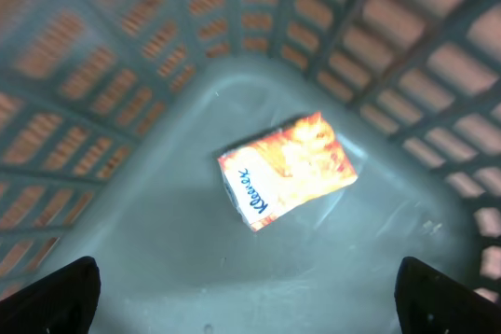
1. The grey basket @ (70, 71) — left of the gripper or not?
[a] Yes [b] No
a
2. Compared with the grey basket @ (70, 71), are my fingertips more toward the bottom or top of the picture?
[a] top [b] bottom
b
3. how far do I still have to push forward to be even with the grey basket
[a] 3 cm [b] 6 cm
b
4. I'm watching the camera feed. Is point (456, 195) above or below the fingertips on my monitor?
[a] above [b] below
a
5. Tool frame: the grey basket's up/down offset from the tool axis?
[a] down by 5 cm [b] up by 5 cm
b
